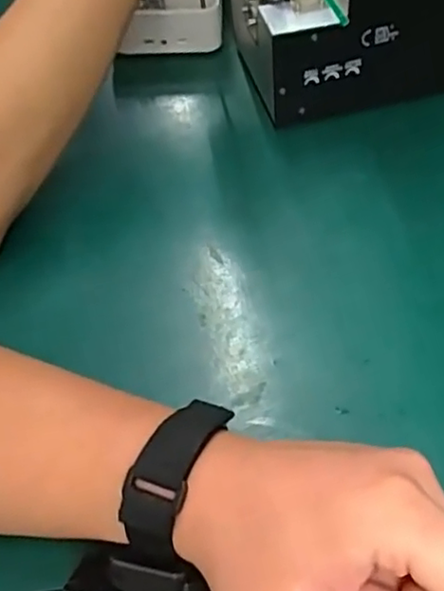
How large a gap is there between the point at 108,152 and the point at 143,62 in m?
0.12

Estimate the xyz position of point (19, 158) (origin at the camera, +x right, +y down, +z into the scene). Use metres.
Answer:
(-0.118, -0.081, 0.400)

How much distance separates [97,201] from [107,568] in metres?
0.28

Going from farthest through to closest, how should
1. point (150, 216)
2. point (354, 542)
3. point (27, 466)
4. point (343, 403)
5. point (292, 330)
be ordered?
1. point (150, 216)
2. point (292, 330)
3. point (343, 403)
4. point (27, 466)
5. point (354, 542)

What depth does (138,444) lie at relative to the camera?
0.28 m

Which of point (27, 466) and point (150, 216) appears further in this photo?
point (150, 216)

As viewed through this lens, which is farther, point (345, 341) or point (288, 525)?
point (345, 341)

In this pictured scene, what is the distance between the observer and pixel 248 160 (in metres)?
0.50

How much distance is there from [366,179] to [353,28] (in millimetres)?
106

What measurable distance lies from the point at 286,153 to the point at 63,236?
0.18 meters

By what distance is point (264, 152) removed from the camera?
0.50 m

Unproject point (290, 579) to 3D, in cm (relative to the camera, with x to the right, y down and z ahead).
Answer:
(2.4, 10.0, 22.4)

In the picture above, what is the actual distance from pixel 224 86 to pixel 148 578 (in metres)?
0.41

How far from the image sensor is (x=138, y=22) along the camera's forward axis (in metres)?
0.55

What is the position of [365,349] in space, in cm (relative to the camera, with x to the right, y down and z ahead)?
(8.7, 3.2, 37.9)

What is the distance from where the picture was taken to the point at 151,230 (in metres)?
0.46

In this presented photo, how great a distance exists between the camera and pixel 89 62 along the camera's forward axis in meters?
0.41

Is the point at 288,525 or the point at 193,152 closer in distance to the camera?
the point at 288,525

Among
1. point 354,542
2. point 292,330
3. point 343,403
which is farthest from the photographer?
point 292,330

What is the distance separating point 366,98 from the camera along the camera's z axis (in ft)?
1.65

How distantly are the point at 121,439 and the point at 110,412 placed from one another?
1.8 centimetres

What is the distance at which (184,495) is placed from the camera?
262mm

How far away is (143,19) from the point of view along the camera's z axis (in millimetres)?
547
